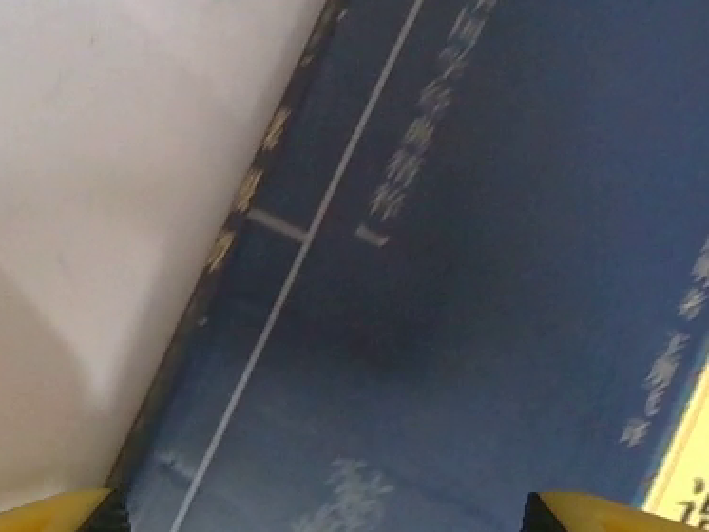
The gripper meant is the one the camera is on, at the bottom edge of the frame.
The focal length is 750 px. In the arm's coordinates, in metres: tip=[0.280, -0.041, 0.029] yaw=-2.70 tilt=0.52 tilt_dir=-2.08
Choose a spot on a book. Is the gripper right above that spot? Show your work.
Book: at (569, 230)
Going straight down, the gripper lands at: (288, 486)
Error right in the picture ≈ 0.046 m
Error up in the picture ≈ 0.034 m
Picture right, in the arm's axes = (cos(yaw), sin(yaw)) = (cos(-2.70), sin(-2.70)) = (-0.904, -0.427)
Picture up, in the arm's axes = (-sin(yaw), cos(yaw)) = (0.427, -0.904)
Move = error right × picture right + error up × picture up = 0.046 × (-0.904, -0.427) + 0.034 × (0.427, -0.904) = (-0.027, -0.050) m
Target = tip + move = (0.280, -0.041) + (-0.027, -0.050) = (0.253, -0.091) m
Distance to move = √((-0.027)² + (-0.050)²) = 0.057 m
Lined up (within 0.02 m)? 0.057 ≥ 0.02, so no
